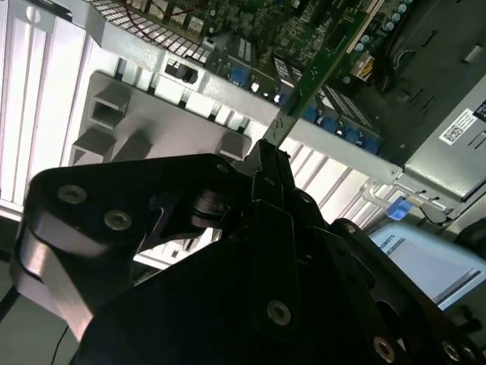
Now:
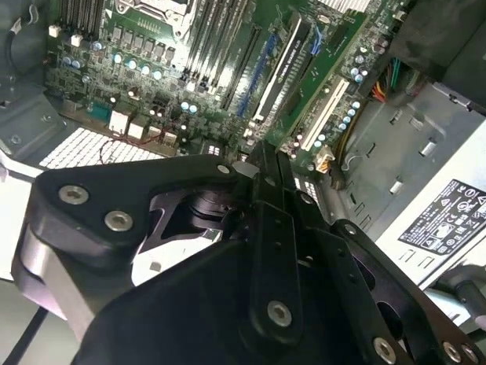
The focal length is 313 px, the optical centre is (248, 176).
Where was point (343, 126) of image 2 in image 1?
[391, 25]
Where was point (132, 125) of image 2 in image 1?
out of view
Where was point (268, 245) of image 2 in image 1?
on the gripper
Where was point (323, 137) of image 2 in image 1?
[367, 38]
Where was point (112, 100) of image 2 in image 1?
out of view
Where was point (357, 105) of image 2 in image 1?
out of view
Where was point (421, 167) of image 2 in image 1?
out of view
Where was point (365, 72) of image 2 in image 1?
out of view
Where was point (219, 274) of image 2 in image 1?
on the gripper
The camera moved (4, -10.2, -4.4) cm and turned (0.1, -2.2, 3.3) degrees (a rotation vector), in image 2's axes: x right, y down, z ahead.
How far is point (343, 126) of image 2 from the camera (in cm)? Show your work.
Match in image 1: (391, 25)
Lens distortion: small
With the camera's turn undone = (391, 25) rotated by (-0.1, 2.2, -3.3) degrees = (397, 14)
Parallax in y = 14 - 126 = -112 px
Pixels from centre = 14 - 176 = -162 px
Depth = (focal length · move down - pixels from centre · move ahead) / parallax = (313 · (-10.2) - (-162) · (-4.4)) / (-112) = (-3192.6 - 712.8) / (-112) = -3905.4 / (-112) = 34.9 cm
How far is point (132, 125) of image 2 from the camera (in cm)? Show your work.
Match in image 1: out of view, so can't triangulate
Estimated depth ≈ 32.6 cm
